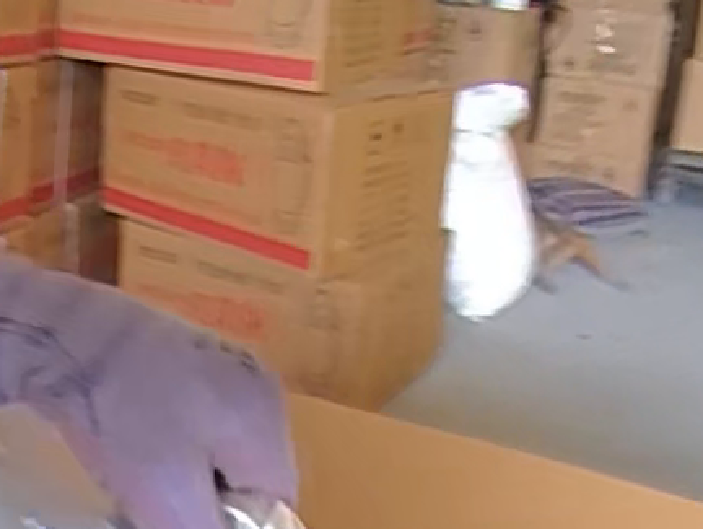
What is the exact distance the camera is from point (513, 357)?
82.58 inches

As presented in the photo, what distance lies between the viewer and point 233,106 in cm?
146.9

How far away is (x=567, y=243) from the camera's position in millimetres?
2350

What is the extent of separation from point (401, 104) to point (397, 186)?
0.441 ft

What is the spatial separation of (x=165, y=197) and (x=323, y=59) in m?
0.385

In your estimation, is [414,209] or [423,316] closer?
[414,209]

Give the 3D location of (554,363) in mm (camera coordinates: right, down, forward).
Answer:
(421, 201, 2106)

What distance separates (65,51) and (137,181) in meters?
0.252

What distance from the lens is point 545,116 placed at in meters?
2.719

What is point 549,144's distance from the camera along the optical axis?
8.859 feet

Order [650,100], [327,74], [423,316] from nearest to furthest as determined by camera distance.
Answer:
[327,74]
[423,316]
[650,100]

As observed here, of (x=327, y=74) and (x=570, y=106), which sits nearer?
(x=327, y=74)

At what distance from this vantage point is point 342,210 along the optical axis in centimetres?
150.4

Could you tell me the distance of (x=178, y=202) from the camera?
159.1 cm

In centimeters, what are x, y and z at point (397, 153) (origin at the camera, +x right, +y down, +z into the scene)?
(7.5, -18.0, 157.4)

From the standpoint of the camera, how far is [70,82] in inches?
60.98

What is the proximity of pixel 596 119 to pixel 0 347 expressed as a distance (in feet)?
8.055

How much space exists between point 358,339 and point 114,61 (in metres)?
0.610

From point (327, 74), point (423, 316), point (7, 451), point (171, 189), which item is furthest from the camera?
point (423, 316)

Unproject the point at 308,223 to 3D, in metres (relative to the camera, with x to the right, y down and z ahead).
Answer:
(-0.067, -0.065, 1.514)

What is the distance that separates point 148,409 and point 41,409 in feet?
0.129

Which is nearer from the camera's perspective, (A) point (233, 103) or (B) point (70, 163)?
(A) point (233, 103)

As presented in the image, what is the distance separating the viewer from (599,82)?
2.707 meters
